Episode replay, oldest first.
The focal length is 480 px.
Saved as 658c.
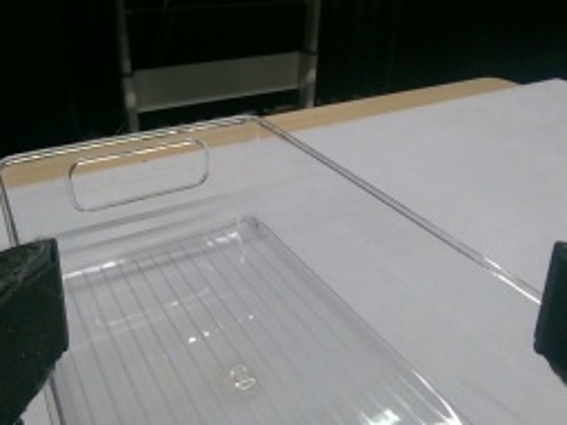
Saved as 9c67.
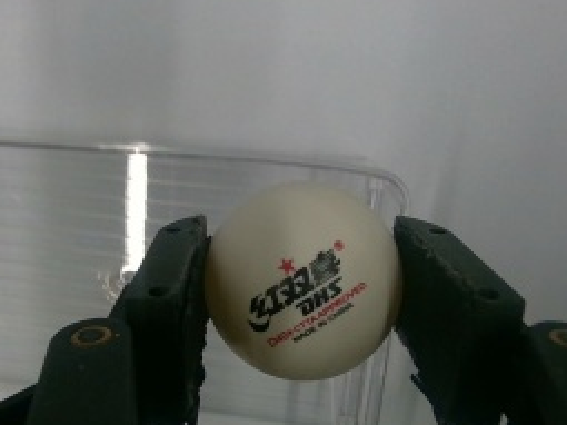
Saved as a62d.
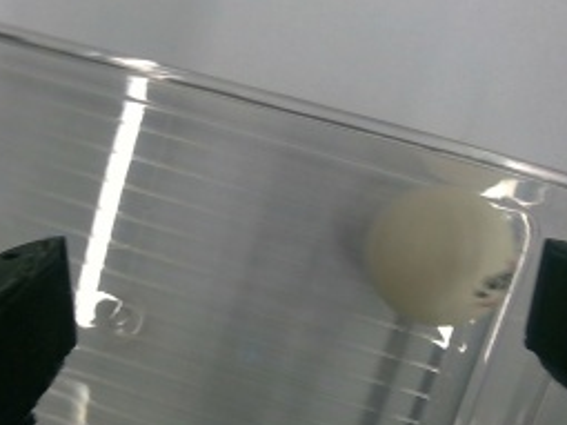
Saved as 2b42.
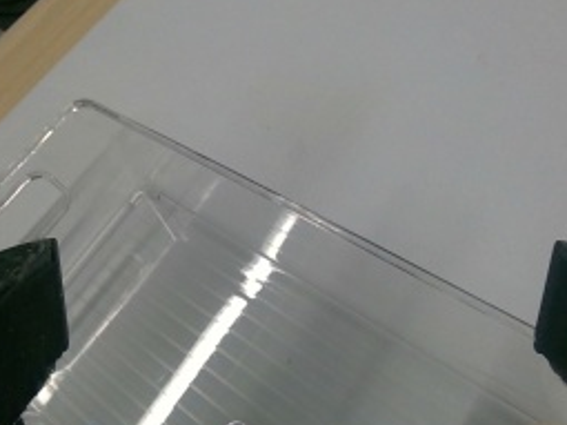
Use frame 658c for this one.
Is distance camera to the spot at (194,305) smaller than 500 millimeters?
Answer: yep
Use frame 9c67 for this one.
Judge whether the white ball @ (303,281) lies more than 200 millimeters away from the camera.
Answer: nope
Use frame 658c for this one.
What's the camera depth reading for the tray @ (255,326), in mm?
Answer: The depth is 256 millimeters.
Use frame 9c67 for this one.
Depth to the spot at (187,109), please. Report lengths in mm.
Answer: About 232 millimeters.
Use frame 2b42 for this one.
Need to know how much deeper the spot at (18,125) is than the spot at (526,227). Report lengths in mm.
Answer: Roughly 70 millimeters.
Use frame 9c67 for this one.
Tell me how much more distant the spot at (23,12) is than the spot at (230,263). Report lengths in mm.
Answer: The gap is 139 millimeters.
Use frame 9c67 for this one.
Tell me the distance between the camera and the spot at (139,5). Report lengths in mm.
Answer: 222 millimeters from the camera.
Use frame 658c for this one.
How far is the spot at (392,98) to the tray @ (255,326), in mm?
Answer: The distance is about 477 millimeters.
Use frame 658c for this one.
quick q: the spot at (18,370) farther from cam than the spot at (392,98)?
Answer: nope
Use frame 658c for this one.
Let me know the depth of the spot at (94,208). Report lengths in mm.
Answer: Estimated at 345 millimeters.
